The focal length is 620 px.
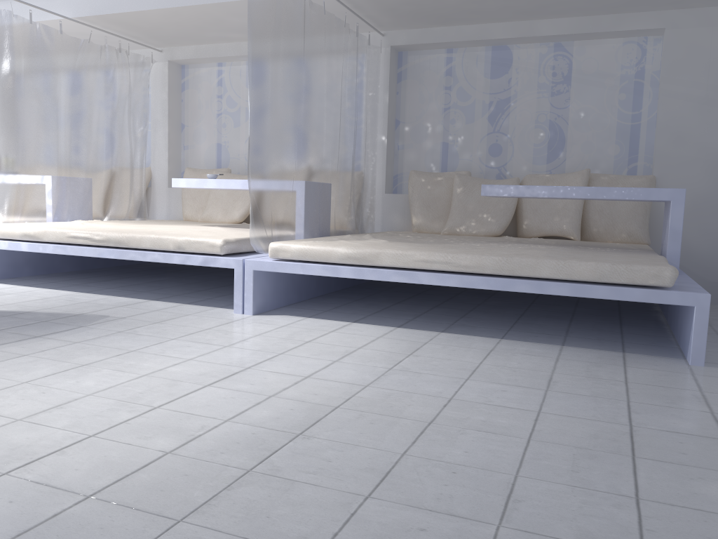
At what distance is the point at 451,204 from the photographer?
484cm

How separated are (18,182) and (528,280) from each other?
146 inches

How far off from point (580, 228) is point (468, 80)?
4.96 ft

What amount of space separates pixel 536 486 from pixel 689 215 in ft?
11.7

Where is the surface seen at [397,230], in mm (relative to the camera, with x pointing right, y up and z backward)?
(320, 320, -5121)

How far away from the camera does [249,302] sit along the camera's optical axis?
11.0 ft

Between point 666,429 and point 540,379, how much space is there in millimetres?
533

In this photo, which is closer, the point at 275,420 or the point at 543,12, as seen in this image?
the point at 275,420

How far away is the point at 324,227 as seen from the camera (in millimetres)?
4254

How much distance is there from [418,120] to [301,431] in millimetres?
3933

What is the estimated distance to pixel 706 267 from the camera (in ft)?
14.1

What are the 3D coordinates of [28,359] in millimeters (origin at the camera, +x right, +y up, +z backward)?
(-1231, -335, -2315)

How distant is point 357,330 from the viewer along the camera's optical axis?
303 centimetres

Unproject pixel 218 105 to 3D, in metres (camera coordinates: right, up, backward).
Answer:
(-1.33, 1.55, -5.89)

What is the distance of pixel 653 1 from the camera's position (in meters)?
4.09

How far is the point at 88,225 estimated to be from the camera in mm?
4197

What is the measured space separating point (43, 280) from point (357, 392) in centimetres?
326

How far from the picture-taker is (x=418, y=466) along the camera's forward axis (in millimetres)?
1486

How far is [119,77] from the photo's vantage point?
536 centimetres

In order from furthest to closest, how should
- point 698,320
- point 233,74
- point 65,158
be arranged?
point 233,74
point 65,158
point 698,320

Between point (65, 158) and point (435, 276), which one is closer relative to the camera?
point (435, 276)

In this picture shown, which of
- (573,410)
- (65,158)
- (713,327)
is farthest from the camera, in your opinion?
(65,158)

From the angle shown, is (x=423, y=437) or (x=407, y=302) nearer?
(x=423, y=437)
